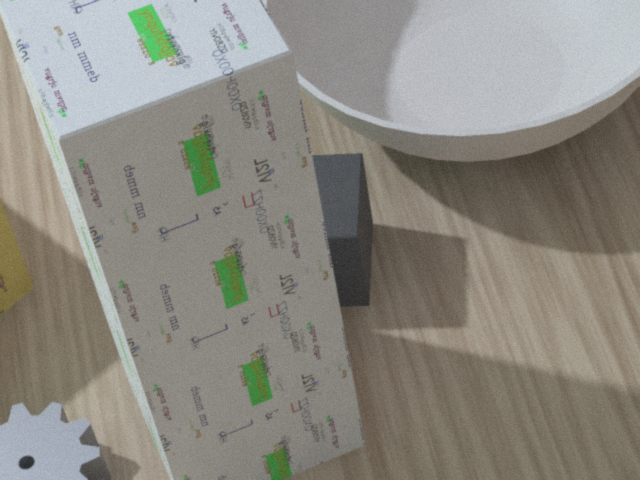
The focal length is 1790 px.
### Next: point (194, 320) or point (278, 0), which is closer to the camera?
point (194, 320)

### Next: point (459, 60) or point (338, 249), which is closer to the camera?
point (338, 249)

### distance camera point (482, 444)
[cm] Number only.
63.9

### Is point (336, 108) nearer than 50 cm to the camera or not?
nope

### Kindly provide the distance between point (338, 249) and point (194, 320). [cm] Number only.
11.3

### Camera-to-point (266, 418) range (cm)? Number only.
60.9

